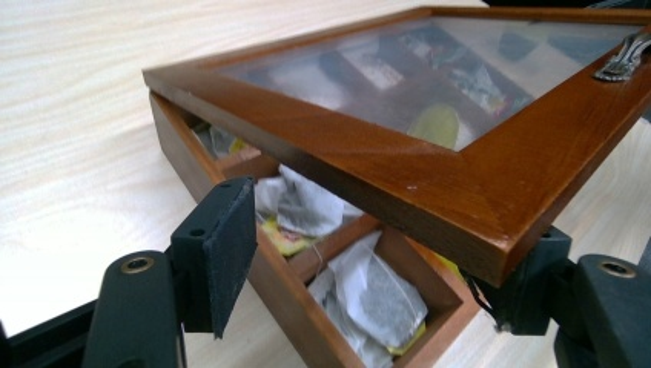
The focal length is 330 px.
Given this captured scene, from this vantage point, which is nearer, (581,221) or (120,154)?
(120,154)

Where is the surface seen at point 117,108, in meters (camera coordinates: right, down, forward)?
(-0.148, -0.054, 0.235)

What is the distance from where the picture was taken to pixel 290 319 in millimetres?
155

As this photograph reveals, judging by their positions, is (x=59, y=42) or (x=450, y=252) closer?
(x=450, y=252)

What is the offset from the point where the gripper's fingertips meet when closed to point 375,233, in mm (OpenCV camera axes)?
(16, 18, 57)

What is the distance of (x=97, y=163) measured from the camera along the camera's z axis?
8.15 inches

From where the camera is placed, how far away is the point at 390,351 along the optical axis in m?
0.151

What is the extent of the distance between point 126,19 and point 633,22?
39.0 cm

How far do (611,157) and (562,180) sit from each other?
1.221ft

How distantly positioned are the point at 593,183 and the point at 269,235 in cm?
31.9

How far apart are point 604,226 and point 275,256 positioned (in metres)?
0.291

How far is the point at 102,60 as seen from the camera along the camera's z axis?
10.17 inches

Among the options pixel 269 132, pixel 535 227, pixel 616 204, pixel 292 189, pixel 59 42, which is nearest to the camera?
pixel 535 227

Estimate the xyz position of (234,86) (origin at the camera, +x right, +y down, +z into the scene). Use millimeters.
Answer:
(-42, -45, 154)

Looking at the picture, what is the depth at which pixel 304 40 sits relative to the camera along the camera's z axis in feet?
0.805

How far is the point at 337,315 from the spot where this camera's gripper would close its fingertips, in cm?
6.7

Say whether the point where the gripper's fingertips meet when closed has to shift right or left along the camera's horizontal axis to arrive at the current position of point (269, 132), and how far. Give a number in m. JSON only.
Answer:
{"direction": "left", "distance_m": 0.026}

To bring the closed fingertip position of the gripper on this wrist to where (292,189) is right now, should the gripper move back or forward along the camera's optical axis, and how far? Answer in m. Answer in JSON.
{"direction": "forward", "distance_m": 0.060}

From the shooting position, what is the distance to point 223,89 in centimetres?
15.1

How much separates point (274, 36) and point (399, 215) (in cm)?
31.1

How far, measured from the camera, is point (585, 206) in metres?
0.289

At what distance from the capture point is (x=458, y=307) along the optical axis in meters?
0.150

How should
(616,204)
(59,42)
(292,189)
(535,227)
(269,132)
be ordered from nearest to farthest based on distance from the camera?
(535,227)
(269,132)
(292,189)
(59,42)
(616,204)

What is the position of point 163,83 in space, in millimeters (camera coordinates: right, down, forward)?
(-85, -53, 174)

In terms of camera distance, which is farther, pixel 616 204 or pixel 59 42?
pixel 616 204

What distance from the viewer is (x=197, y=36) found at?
0.304 metres

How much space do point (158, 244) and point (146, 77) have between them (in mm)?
96
